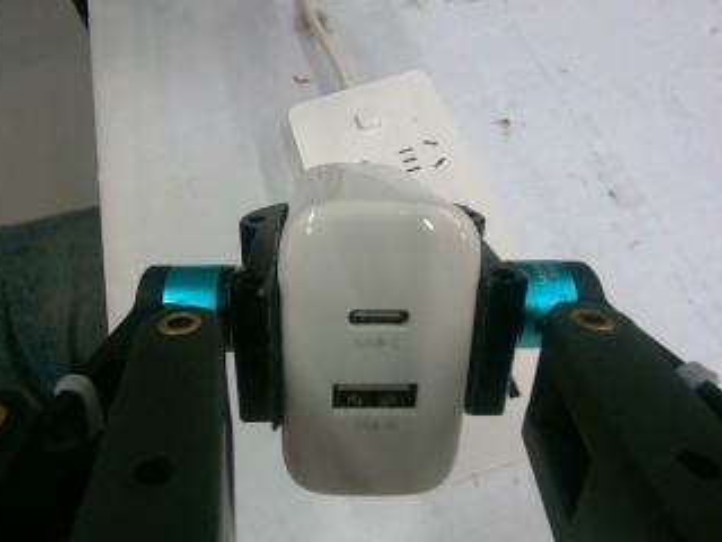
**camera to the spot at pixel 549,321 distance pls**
roughly 8.2cm

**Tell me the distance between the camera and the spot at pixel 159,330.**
roughly 7.2cm

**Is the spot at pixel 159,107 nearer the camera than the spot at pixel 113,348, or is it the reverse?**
the spot at pixel 113,348

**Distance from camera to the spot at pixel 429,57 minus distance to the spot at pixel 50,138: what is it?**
roughly -80.8cm

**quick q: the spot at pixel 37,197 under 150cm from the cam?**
yes

